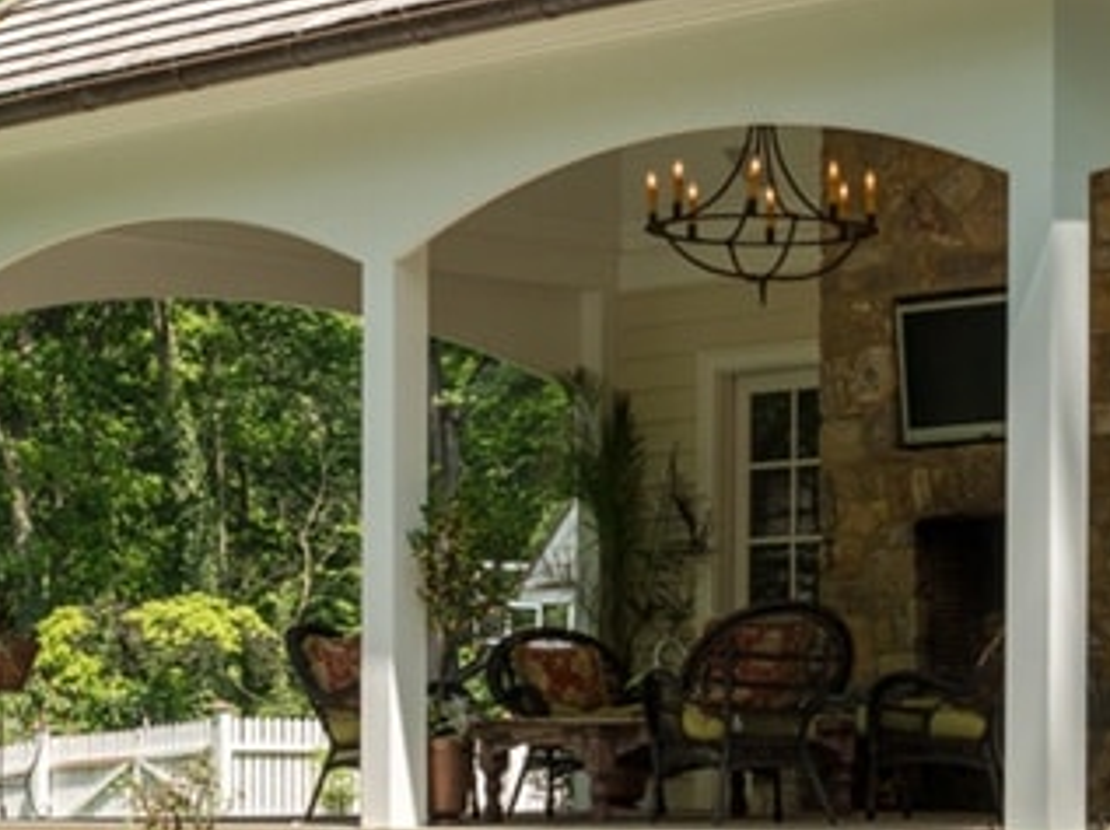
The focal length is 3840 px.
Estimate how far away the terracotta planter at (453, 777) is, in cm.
1374.2
